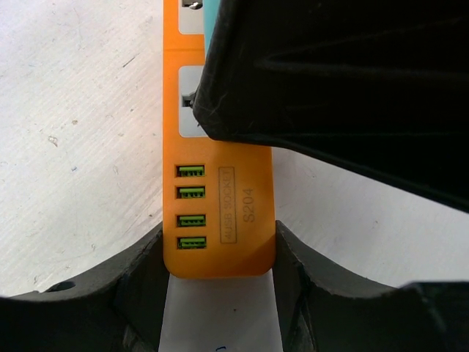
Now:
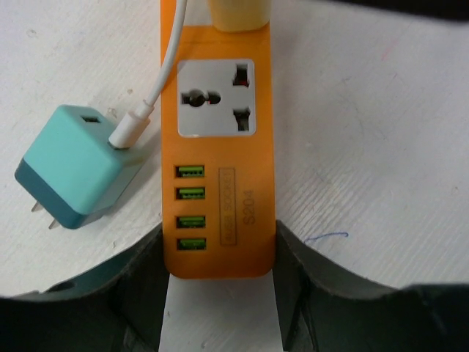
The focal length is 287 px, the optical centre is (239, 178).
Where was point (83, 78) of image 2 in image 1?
[26, 106]
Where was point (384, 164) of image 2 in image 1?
[314, 200]
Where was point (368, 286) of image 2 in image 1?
on the gripper
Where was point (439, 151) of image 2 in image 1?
[360, 189]
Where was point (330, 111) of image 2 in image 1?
hidden
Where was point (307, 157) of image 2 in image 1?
hidden
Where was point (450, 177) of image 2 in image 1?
[370, 212]
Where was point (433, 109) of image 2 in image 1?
hidden
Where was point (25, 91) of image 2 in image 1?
out of view
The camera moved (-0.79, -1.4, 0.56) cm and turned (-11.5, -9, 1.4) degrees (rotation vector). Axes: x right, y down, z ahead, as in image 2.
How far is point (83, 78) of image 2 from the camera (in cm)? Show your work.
Same point in image 1: (26, 106)
Lens distortion: small
Without the rotation = (26, 106) rotated by (11.5, 9, -1.4) degrees = (76, 56)
Parallax in y = 56 − 78 = -22 px
Pixels from centre = 56 − 178 = -122 px
Depth = (focal length × move down − pixels from centre × move ahead) / parallax = (287 × (-1.4) − (-122) × 0.56) / (-22) = (-401.8 − (-68.32)) / (-22) = -333.48 / (-22) = 15.2 cm
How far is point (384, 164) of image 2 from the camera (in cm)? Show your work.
Same point in image 1: (314, 200)
Lens distortion: small
Without the rotation = (314, 200) rotated by (11.5, 9, -1.4) degrees = (365, 139)
Parallax in y = 139 − 164 = -25 px
Pixels from centre = 139 − 178 = -39 px
Depth = (focal length × move down − pixels from centre × move ahead) / parallax = (287 × (-1.4) − (-39) × 0.56) / (-25) = (-401.8 − (-21.84)) / (-25) = -379.96 / (-25) = 15.2 cm
